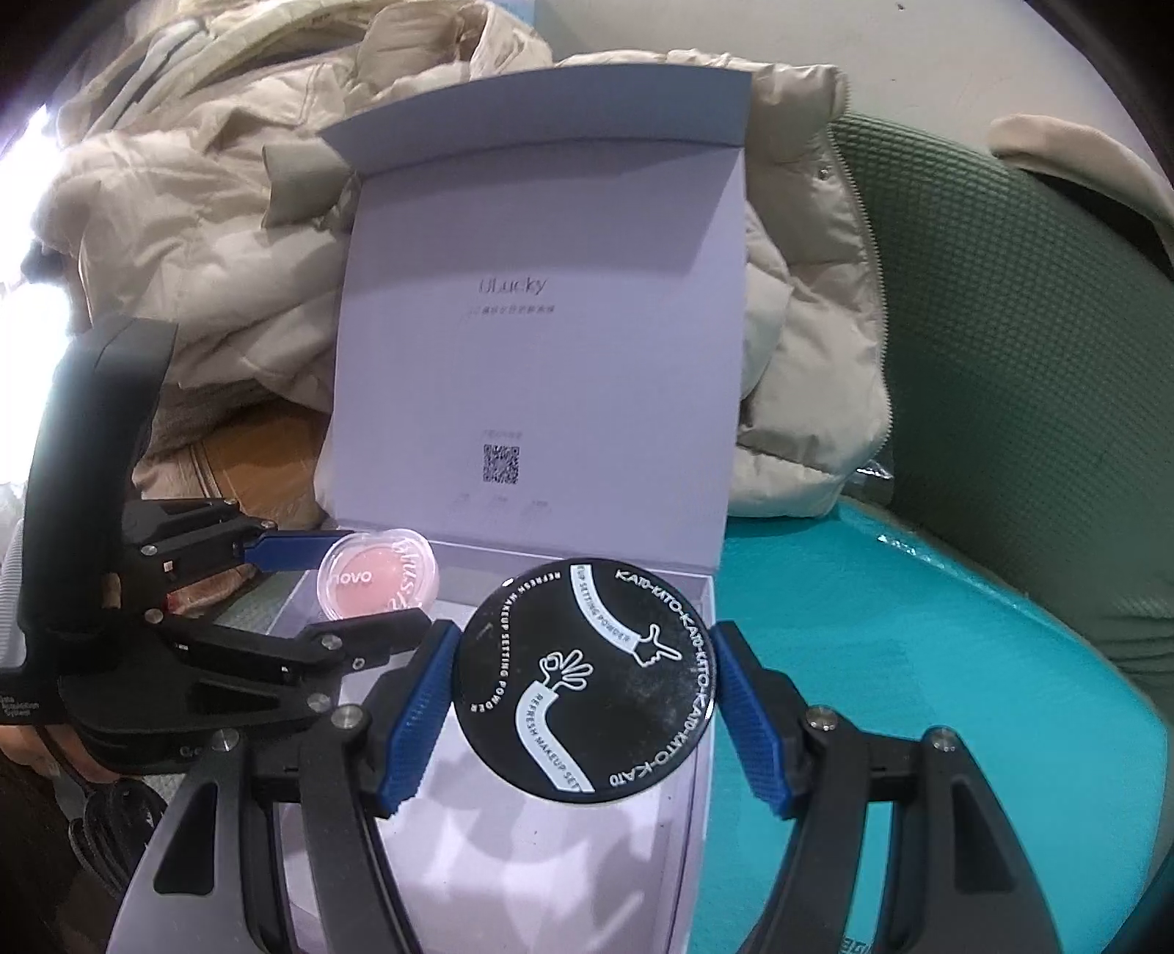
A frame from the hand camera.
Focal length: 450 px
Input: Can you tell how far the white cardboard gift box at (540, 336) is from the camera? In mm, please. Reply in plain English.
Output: Approximately 203 mm.
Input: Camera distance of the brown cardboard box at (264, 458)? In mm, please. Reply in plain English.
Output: Roughly 287 mm.
